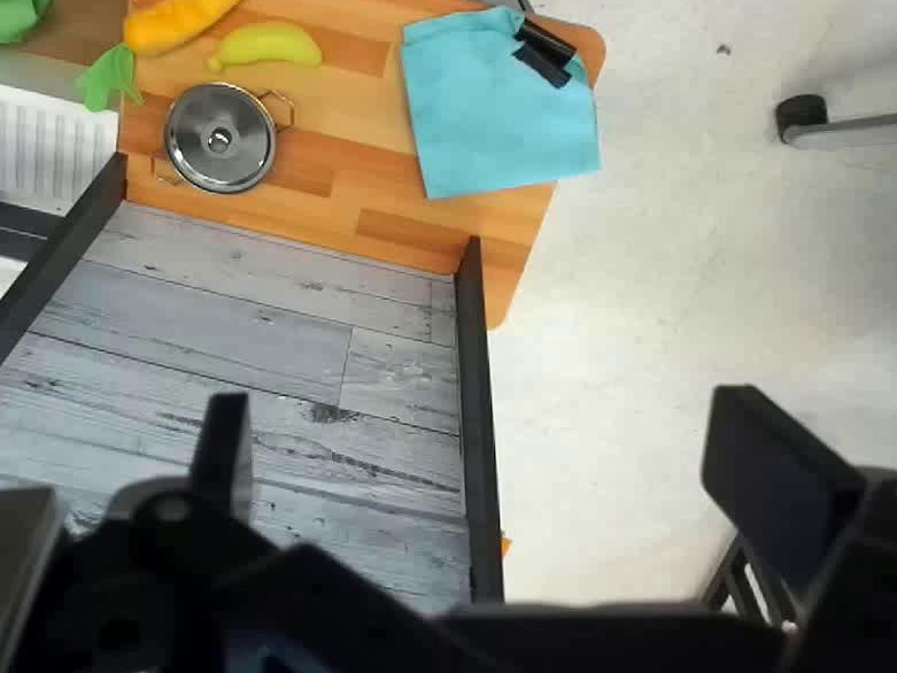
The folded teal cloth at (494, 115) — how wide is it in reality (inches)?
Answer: 5.7 inches or so.
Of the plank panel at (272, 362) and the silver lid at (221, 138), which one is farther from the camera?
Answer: The silver lid is further away.
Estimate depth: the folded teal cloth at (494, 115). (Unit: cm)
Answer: 70.8 centimetres.
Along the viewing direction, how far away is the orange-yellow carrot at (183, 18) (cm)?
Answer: Close to 68.6 centimetres.
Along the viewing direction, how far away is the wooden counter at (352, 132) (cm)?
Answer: I'd estimate 74.9 centimetres.
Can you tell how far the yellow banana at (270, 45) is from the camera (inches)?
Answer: I'd say 27.6 inches.
